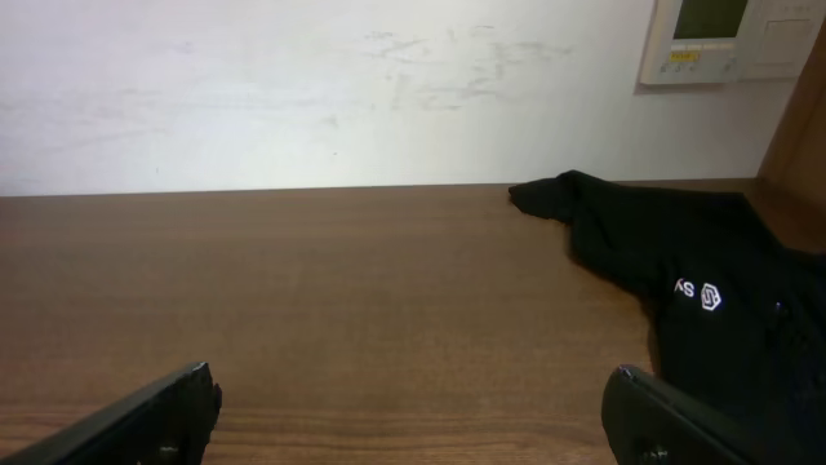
### Would moving the gripper 7.4 inches in its pointing direction leave it still before the black garment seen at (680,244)? Reply YES or NO.
YES

### Which way is the black garment from the gripper, left or right?
Pretty sure it's right.

